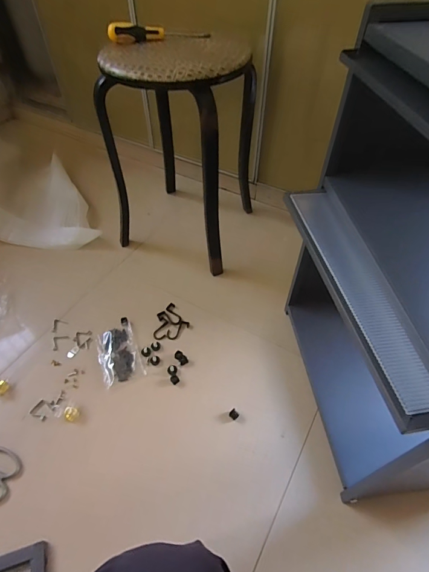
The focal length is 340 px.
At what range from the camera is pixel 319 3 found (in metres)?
0.826

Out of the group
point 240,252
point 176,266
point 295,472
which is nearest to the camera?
point 295,472

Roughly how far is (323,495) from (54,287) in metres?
0.749

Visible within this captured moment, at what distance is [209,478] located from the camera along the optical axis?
0.595m

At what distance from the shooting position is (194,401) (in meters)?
0.673

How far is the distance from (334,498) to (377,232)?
43.9cm

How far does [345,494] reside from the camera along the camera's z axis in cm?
55.4

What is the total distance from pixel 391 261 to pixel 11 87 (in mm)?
1626

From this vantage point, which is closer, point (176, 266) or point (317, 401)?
point (317, 401)

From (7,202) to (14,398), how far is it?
0.627m

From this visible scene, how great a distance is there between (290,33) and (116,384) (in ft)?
3.163

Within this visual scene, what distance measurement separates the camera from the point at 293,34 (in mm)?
878

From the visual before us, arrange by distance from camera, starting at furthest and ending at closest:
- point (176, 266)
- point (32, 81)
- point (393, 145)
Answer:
1. point (32, 81)
2. point (176, 266)
3. point (393, 145)

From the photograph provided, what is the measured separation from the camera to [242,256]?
42.88 inches

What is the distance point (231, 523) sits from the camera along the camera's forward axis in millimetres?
551

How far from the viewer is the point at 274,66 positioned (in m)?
0.901

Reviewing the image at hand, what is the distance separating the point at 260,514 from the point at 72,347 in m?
0.497

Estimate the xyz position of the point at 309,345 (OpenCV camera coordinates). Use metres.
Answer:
(0.201, 0.126, 0.714)

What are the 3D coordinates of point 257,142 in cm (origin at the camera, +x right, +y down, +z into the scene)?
(11.8, -39.2, 92.2)

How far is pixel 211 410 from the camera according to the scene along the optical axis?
65.8cm

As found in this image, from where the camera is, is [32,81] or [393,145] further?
[32,81]

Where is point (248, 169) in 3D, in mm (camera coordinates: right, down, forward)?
(93, -325, 937)
